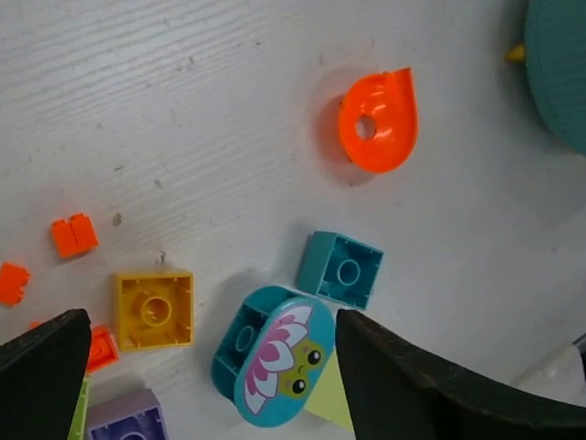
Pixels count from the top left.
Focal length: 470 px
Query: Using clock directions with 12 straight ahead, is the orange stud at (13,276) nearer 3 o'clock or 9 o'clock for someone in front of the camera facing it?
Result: 3 o'clock
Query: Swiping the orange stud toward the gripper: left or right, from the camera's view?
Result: right
